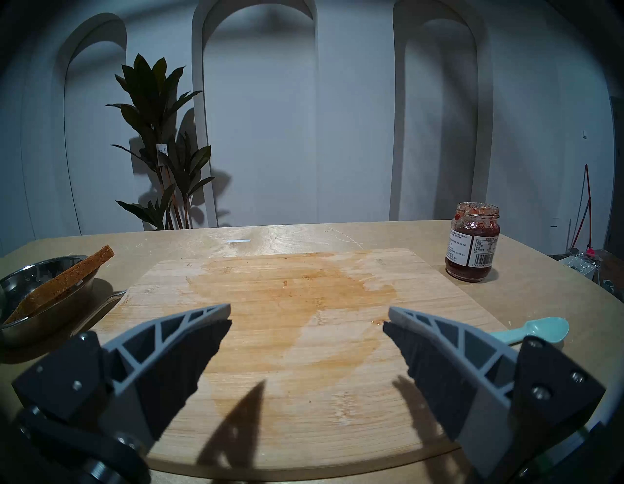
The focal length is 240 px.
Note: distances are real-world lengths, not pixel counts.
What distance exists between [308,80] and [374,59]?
46.3 cm

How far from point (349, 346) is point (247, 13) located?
211.2 cm

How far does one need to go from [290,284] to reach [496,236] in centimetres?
24.2

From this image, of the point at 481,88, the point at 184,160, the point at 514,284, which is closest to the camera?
the point at 514,284

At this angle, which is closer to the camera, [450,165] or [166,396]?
[166,396]

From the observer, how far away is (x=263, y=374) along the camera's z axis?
14.2 centimetres

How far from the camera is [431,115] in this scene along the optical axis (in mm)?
1659

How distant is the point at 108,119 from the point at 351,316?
7.445ft

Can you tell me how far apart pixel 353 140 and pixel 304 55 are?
0.70 meters

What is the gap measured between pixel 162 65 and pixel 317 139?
100.8 cm

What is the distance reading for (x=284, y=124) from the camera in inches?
64.46

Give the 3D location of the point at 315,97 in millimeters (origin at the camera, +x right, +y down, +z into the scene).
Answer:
(48, -1018, 1588)

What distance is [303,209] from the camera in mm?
1830

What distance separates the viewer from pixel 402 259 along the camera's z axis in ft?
0.99

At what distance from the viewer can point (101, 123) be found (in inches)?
59.41

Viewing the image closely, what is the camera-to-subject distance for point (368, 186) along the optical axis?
1.63 metres

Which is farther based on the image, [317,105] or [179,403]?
[317,105]

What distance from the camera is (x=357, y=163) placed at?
157.1 centimetres

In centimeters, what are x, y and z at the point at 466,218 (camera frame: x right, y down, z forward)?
(18.3, -2.8, 26.1)

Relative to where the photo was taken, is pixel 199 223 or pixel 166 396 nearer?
pixel 166 396

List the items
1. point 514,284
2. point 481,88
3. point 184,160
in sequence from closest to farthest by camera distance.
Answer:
point 514,284 → point 184,160 → point 481,88

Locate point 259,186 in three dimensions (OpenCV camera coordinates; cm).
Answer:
(-37.1, -41.8, 176.3)

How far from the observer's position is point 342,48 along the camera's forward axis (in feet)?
4.38
